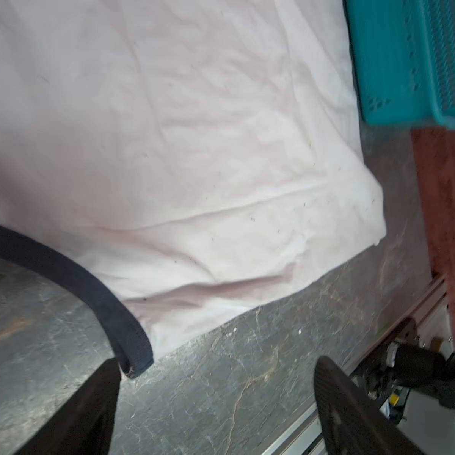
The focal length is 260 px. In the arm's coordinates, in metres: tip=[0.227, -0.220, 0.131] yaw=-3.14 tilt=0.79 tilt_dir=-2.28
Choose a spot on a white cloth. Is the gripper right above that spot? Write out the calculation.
White cloth: pixel (147, 131)
Spot straight below the gripper: (130, 315)
Gap right in the picture ≈ 0.014 m
Gap up in the picture ≈ 0.138 m
Picture right, in the arm's axes = (cos(yaw), sin(yaw)) = (cos(-3.14), sin(-3.14)) = (-1.000, -0.002)
Picture up, in the arm's axes = (-sin(yaw), cos(yaw)) = (0.002, -1.000)
Move = gap right * picture right + gap up * picture up = 0.014 * (-1.000, -0.002) + 0.138 * (0.002, -1.000) = (-0.014, -0.138) m
New position = tip + move = (0.227, -0.220) + (-0.014, -0.138) = (0.213, -0.358) m
Length of the move = sqrt((-0.014)^2 + (-0.138)^2) = 0.139 m
Lined up (within 0.02 m)? 0.139 >= 0.02, so no
